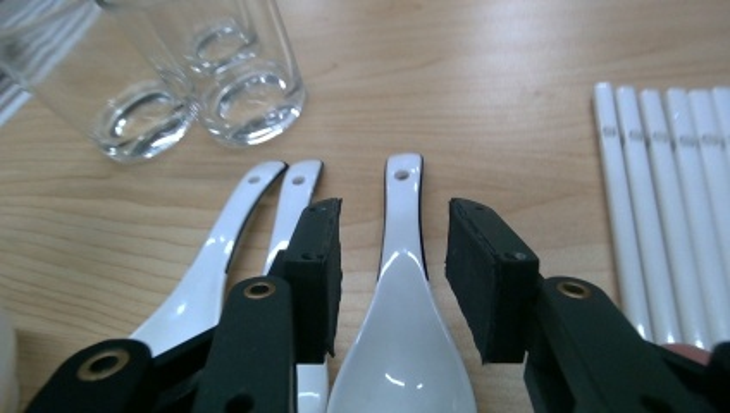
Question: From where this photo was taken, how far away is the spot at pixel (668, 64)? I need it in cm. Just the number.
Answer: 17.9

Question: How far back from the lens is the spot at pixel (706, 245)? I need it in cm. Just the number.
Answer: 12.4

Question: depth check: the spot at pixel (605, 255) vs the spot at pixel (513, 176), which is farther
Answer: spot at pixel (513, 176)

